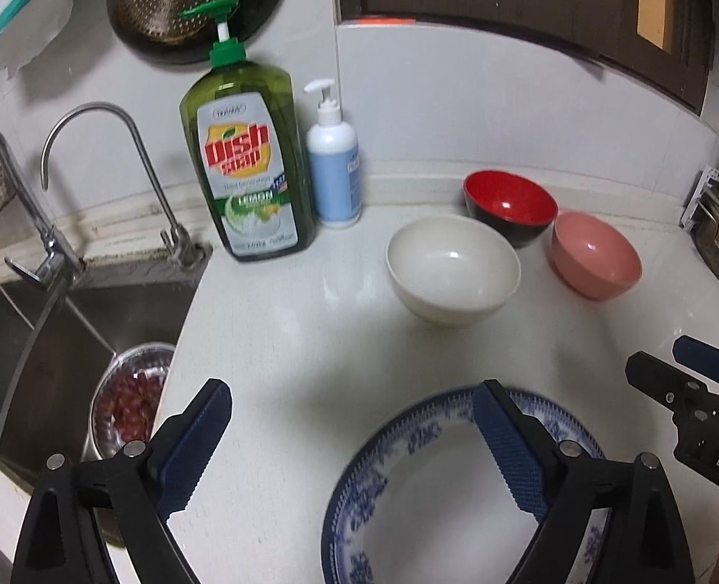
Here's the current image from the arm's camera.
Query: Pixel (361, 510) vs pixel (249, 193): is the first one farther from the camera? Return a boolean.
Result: false
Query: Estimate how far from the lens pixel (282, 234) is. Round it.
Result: 34 cm
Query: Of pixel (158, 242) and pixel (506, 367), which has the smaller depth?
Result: pixel (506, 367)
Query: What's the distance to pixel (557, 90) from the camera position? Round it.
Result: 30 cm
